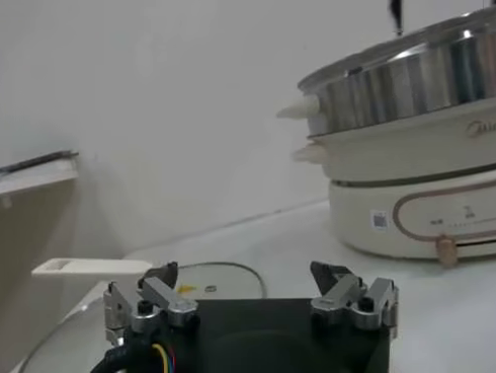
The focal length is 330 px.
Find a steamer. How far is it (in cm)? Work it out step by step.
Position in the image: (437, 92)
Opposite edges: (407, 35), (456, 259)
Apparent size = sqrt((456 - 407)**2 + (259 - 35)**2) = 229 px
Real size ~ 21.3 cm
Depth = focal length * real size / apparent size = 330 * 21.3 / 229 = 30.7 cm
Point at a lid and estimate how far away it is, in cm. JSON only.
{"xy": [205, 275], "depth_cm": 49.5}
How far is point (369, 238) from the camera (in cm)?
37.9
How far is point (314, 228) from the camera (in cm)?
57.0
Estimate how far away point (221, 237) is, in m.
0.685
